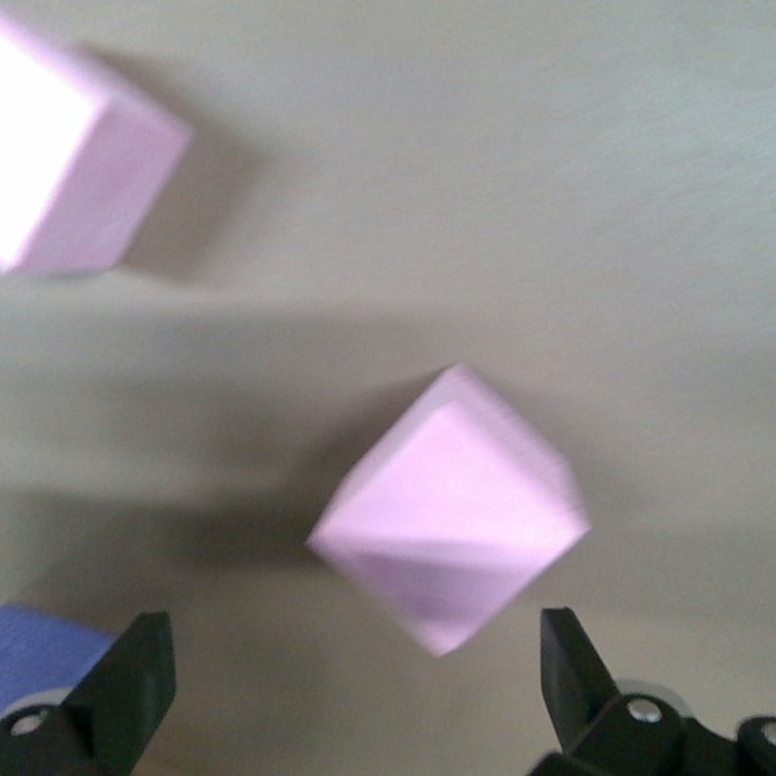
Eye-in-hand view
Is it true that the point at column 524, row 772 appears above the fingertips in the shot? No.
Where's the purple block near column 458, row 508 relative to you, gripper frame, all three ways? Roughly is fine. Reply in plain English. I'd say 3 centimetres to the right, 2 centimetres up and 3 centimetres forward.
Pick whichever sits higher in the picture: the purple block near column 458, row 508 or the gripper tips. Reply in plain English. The purple block near column 458, row 508 is higher in the picture.
